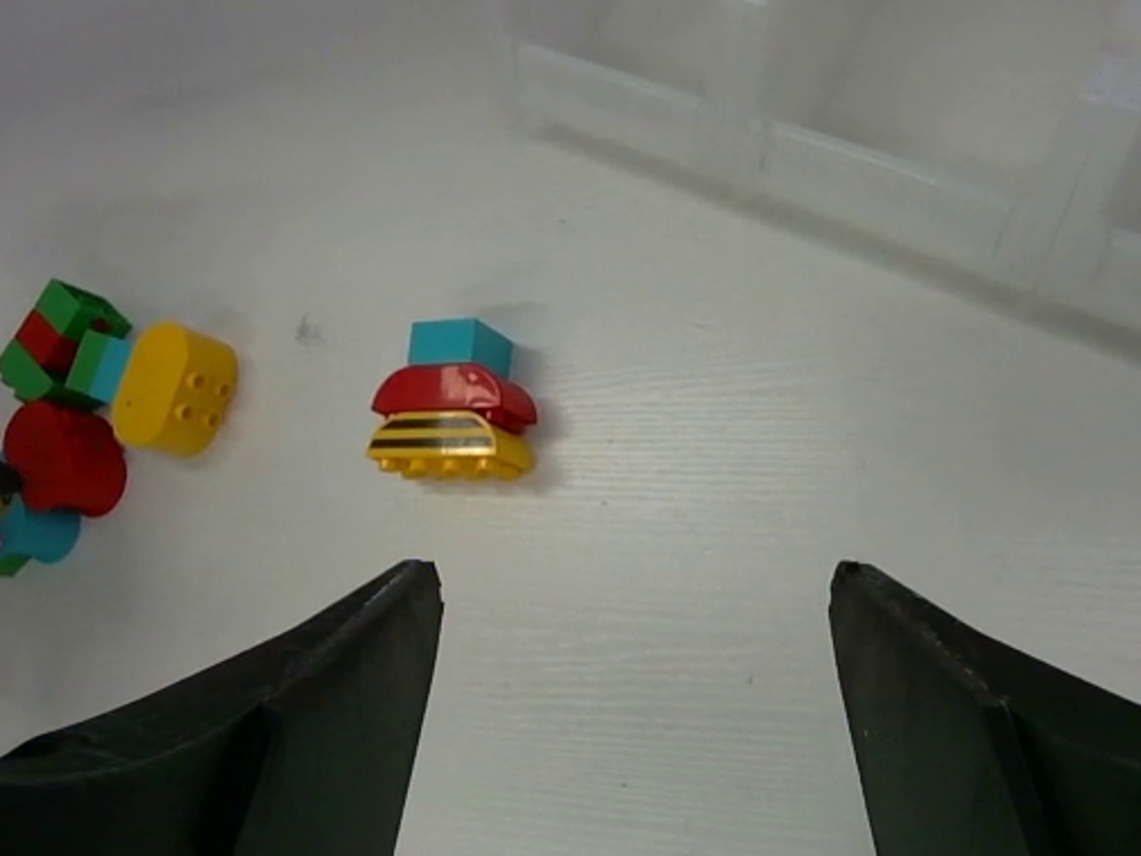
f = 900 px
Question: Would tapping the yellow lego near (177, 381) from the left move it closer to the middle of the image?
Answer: yes

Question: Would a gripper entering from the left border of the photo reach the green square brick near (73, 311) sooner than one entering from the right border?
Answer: yes

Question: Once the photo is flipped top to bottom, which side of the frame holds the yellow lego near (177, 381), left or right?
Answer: left

